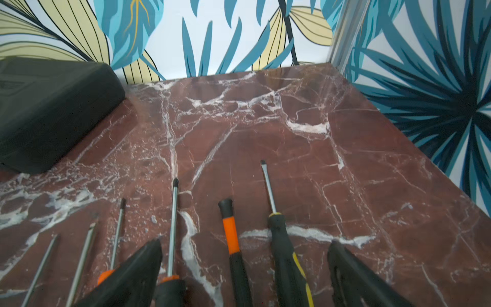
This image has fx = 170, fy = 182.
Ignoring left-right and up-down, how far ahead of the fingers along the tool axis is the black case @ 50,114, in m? Close to 0.158 m.
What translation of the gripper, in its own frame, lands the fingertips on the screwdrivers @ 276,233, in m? You'd move 0.031 m right, 0.044 m down and 0.047 m forward.
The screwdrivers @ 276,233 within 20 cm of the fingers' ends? yes
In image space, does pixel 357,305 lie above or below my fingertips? Pixel 357,305 appears below the fingertips in the photo.
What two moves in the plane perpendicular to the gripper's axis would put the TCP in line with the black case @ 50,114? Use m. The sideways and vertical offset from the gripper's axis to the black case @ 50,114 is 0.254 m left and 0.027 m up.
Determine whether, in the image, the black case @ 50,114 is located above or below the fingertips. The black case @ 50,114 appears above the fingertips in the image.
